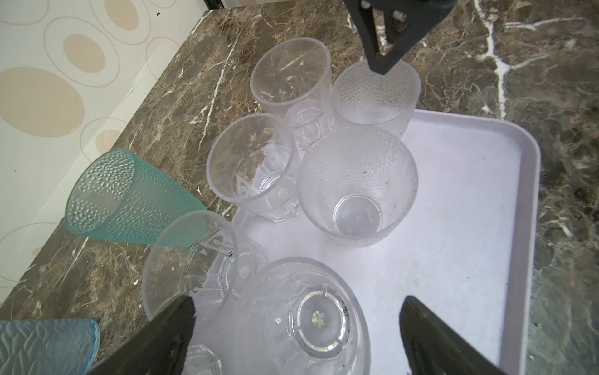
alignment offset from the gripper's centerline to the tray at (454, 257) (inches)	right by 6, then down by 2
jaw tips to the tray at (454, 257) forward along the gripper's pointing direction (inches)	3
